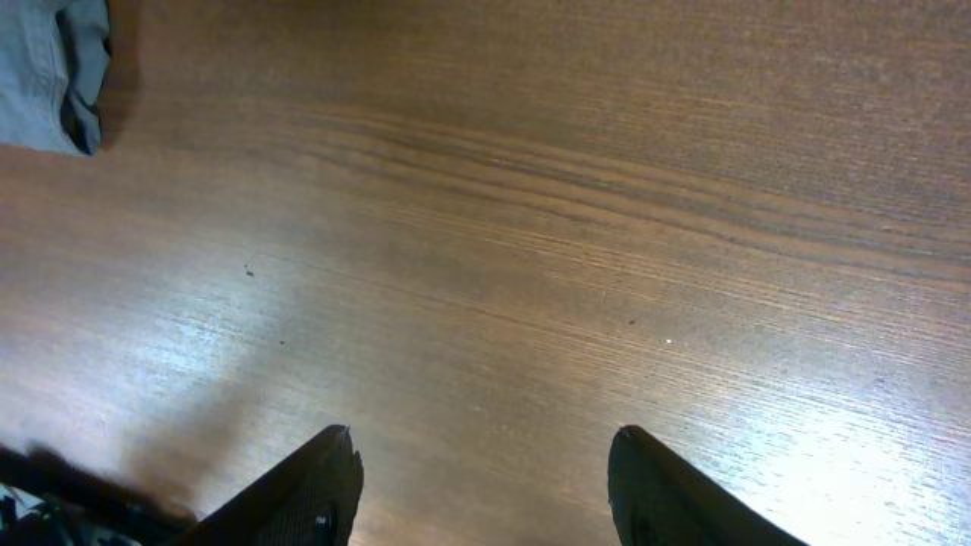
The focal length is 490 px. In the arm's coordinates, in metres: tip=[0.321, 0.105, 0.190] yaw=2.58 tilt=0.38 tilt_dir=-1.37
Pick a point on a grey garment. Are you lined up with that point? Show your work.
Grey garment: at (52, 29)
Spot straight below the gripper: (576, 281)
Offset right in the image ≈ -0.333 m
Offset up in the image ≈ 0.152 m
Image right, in the arm's axes = (cos(yaw), sin(yaw)) = (cos(2.58), sin(2.58)) = (-0.846, 0.533)
Image up, in the arm's axes = (-sin(yaw), cos(yaw)) = (-0.533, -0.846)
Move = offset right × image right + offset up × image up = -0.333 × (-0.846, 0.533) + 0.152 × (-0.533, -0.846) = (0.201, -0.306) m
Target = tip + move = (0.321, 0.105) + (0.201, -0.306) = (0.522, -0.201) m
Distance to move = √(0.201² + (-0.306)²) = 0.366 m
Lined up (within 0.02 m)? 0.366 ≥ 0.02, so no
